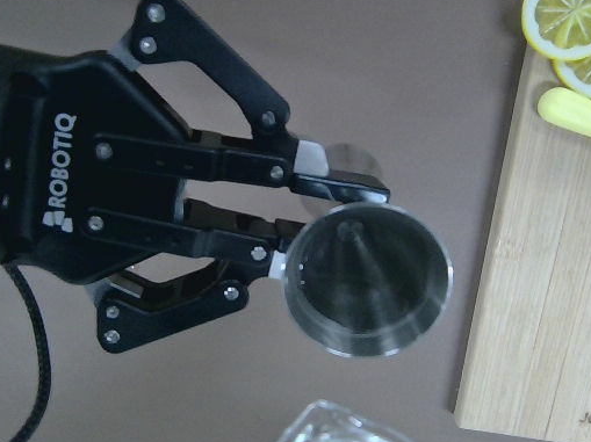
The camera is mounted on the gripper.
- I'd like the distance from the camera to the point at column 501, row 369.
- about 39.2cm
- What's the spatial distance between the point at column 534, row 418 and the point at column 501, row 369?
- about 4.7cm
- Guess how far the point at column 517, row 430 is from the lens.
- about 40.2cm
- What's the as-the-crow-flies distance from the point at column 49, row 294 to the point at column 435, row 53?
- about 34.3cm
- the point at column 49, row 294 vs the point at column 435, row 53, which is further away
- the point at column 49, row 294
